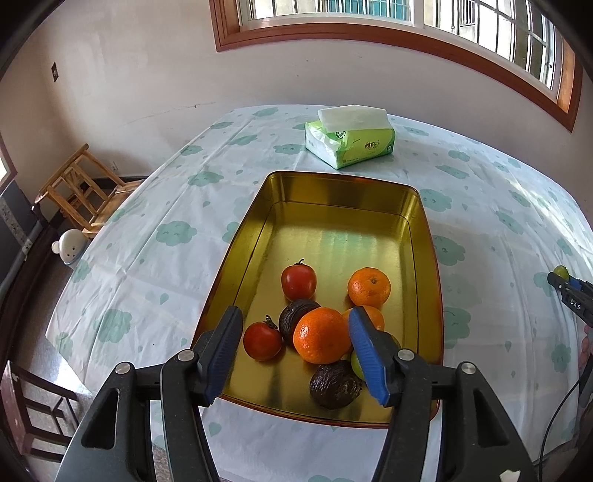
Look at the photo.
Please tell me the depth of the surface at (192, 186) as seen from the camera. I'd estimate 0.340 metres.
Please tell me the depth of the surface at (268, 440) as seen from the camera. I'd estimate 0.134 metres.
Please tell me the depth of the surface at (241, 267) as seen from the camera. I'd estimate 0.220 metres.
